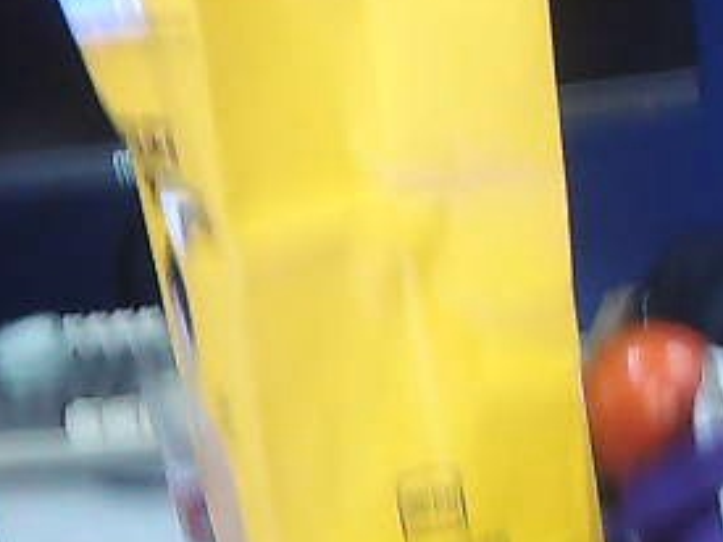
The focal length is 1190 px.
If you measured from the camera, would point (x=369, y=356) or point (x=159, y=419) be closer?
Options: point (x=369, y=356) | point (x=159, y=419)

point (x=369, y=356)

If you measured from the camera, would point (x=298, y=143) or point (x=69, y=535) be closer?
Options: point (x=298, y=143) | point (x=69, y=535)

point (x=298, y=143)

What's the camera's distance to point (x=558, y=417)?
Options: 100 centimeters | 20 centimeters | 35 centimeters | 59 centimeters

35 centimeters

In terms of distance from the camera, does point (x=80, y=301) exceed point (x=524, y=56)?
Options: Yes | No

Yes

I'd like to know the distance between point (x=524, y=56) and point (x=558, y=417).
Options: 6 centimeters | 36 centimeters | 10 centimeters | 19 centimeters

10 centimeters

